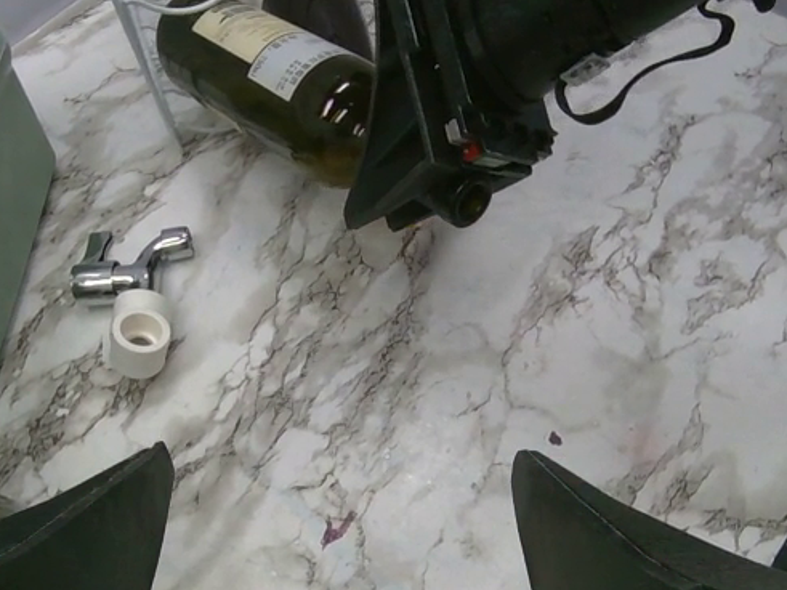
1. How far to the side of the end effector does the bottle at (290, 88) lie? (Unit: millimeters) Answer in a sentence.
Measured sideways from the fingers, the position of the bottle at (290, 88) is 37 mm to the left.
2. How far is it, along the gripper's heading, from the fingertips to the bottle at (290, 88)? (Unit: millimeters) Answer in a sentence.
Along the tool axis, the bottle at (290, 88) sits beyond the tool tip by 270 mm.
